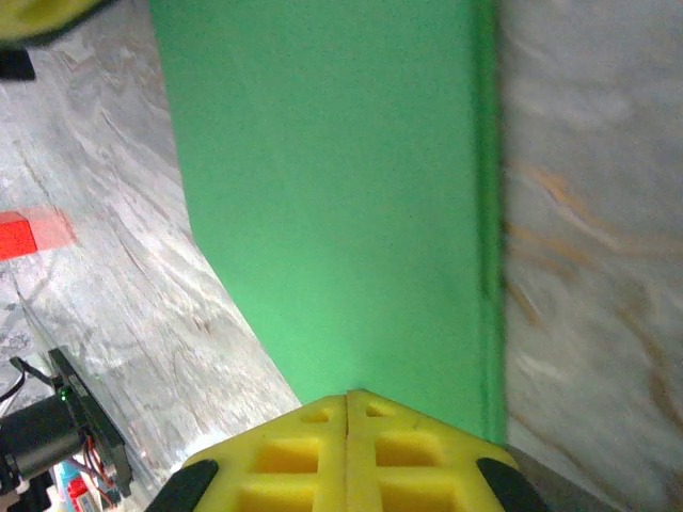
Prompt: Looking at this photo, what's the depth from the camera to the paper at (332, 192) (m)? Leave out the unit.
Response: 0.081

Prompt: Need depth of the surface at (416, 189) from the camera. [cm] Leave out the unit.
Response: 6.7

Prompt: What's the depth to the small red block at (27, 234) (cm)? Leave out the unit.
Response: 35.4

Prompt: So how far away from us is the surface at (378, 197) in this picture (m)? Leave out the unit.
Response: 0.073

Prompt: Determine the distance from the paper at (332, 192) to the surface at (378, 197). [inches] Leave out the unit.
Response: 0.5

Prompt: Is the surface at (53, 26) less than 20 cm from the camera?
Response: yes

